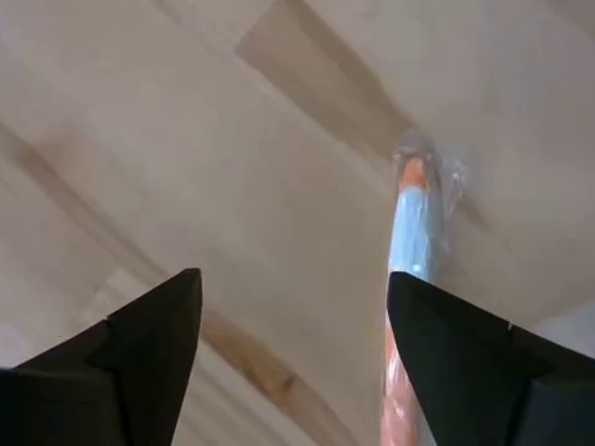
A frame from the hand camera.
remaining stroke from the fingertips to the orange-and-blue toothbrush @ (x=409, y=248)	0.035 m
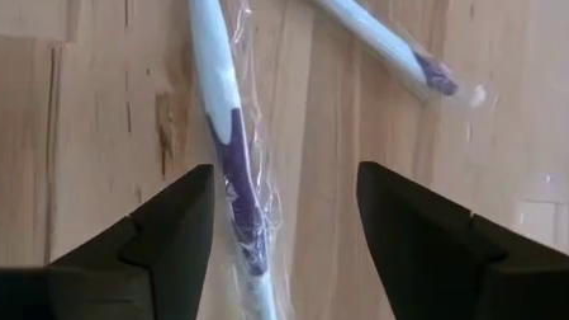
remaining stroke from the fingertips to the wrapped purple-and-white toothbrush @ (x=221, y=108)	0.041 m
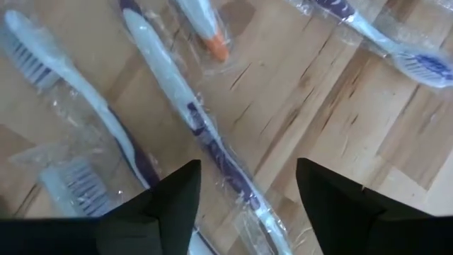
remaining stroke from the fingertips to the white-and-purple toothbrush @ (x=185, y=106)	0.014 m
